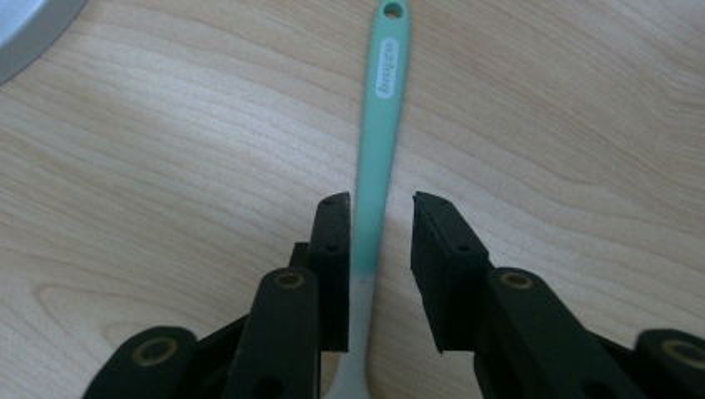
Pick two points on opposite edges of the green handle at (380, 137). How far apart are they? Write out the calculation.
Physical size ~ 1.3 cm
Opposite edges: (361, 136), (394, 139)
Size in pixels = sqrt((394 - 361)**2 + (139 - 136)**2) = 33 px
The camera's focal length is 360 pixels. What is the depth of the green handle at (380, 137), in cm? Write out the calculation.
Depth = focal length * physical size / size in pixels = 360 * 1.3 / 33 = 14.2 cm
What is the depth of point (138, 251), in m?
0.132
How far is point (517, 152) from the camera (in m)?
0.141
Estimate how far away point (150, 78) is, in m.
0.140
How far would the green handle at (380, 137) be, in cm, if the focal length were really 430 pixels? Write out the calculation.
Depth = focal length * physical size / size in pixels = 430 * 1.3 / 33 = 16.9 cm
